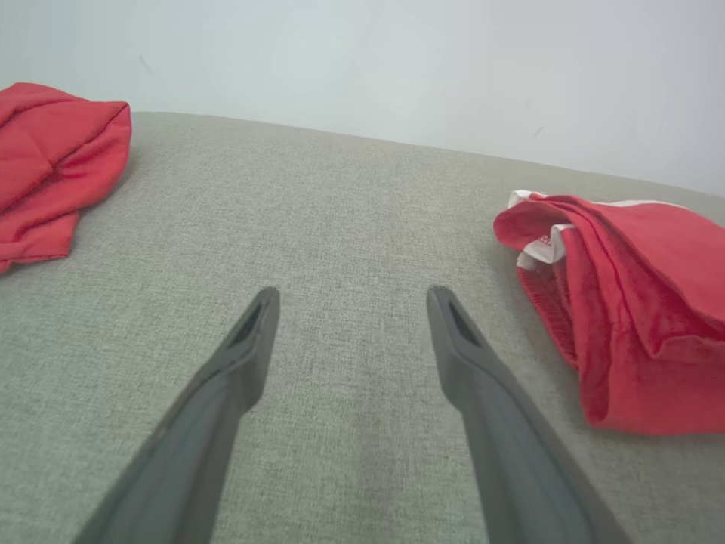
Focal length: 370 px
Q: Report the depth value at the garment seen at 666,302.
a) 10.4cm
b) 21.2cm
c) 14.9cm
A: c
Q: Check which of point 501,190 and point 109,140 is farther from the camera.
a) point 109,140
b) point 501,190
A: b
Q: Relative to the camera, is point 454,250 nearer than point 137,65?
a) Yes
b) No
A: a
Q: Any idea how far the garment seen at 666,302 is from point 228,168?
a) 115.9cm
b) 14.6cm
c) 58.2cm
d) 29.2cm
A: d
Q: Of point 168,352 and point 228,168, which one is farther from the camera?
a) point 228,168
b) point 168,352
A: a
